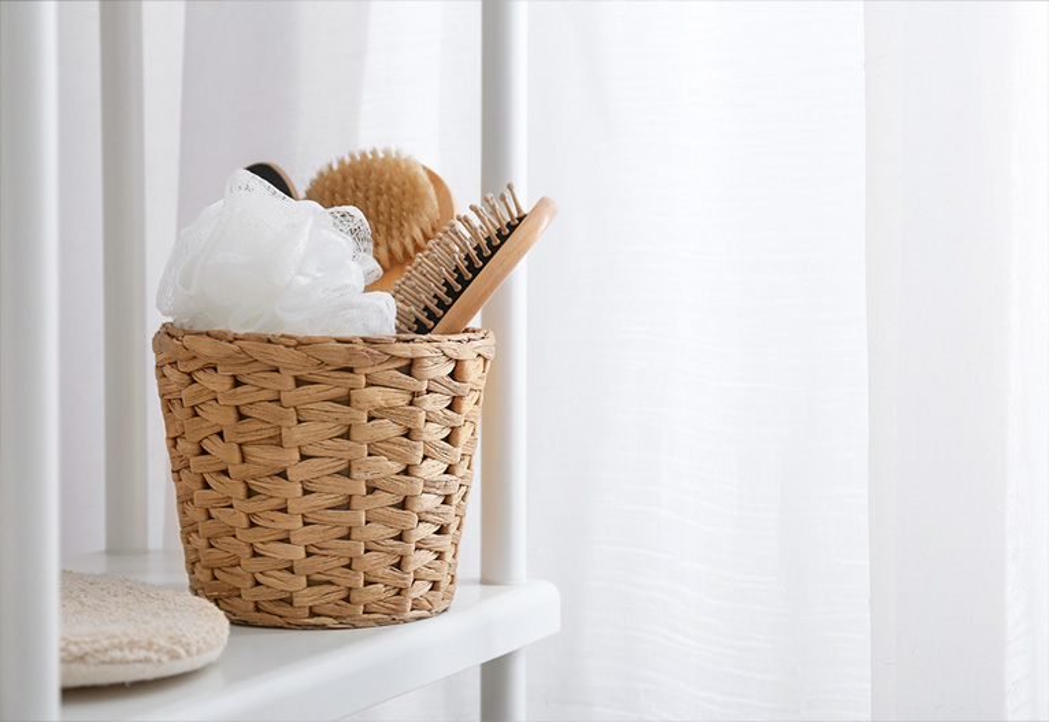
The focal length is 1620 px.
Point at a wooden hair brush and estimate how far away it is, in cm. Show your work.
Position in the image: (467, 263)
Edge pixels: (397, 329), (544, 196)
Size in the image = √((544 − 397)² + (329 − 196)²) = 198 px
Actual size ≈ 10.1 cm
Depth = focal length × actual size ÷ size in the image = 1620 × 10.1 ÷ 198 = 82.6 cm
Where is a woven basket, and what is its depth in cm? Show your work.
Position in the image: (321, 469)
Edge pixels: (167, 439), (466, 499)
Size in the image = √((466 − 167)² + (499 − 439)²) = 305 px
Actual size ≈ 14.9 cm
Depth = focal length × actual size ÷ size in the image = 1620 × 14.9 ÷ 305 = 79.1 cm
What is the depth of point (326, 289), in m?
0.80
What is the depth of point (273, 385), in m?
0.77
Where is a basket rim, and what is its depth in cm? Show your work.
Position in the image: (340, 340)
Edge pixels: (156, 332), (493, 337)
Size in the image = √((493 − 156)² + (337 − 332)²) = 337 px
Actual size ≈ 17.0 cm
Depth = focal length × actual size ÷ size in the image = 1620 × 17.0 ÷ 337 = 81.7 cm
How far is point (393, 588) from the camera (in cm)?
80.6
